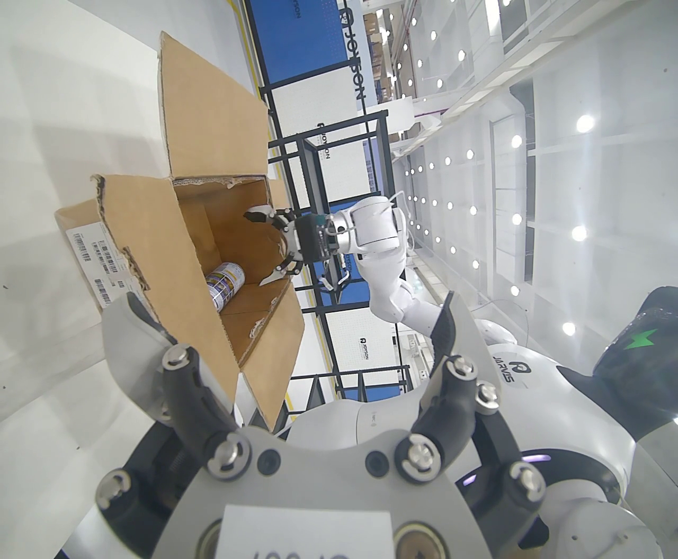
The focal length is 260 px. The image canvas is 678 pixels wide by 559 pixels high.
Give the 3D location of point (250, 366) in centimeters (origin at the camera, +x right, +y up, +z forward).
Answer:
(-9.8, -10.8, 33.4)

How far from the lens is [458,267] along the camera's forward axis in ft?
19.314

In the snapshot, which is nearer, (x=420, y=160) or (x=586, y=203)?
(x=586, y=203)

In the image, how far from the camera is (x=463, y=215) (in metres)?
5.572

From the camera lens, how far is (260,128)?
42.1 cm

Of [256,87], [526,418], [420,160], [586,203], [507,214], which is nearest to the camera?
[526,418]

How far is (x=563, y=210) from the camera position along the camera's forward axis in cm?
385.7

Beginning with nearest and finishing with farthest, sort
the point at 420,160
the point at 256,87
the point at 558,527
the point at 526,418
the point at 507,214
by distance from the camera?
the point at 558,527
the point at 526,418
the point at 256,87
the point at 507,214
the point at 420,160

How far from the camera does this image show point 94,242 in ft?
0.888

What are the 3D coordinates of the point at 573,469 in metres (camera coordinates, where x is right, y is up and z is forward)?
(0.339, -0.252, 0.308)

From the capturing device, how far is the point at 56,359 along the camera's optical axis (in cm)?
25.2

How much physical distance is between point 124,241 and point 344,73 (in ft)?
11.465

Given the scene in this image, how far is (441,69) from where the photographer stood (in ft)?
14.953

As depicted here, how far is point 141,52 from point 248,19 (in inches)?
134.93

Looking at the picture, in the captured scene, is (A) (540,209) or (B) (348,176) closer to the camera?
(B) (348,176)

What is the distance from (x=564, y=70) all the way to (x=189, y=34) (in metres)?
4.925

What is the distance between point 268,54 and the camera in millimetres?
2743

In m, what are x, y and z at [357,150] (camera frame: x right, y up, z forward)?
(0.397, 1.593, 2.989)

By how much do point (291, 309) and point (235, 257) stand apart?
17.7 centimetres

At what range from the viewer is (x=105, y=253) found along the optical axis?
274 millimetres

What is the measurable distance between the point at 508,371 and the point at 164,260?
53.9 cm

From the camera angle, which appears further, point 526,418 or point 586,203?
point 586,203

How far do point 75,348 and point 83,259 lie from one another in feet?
0.337
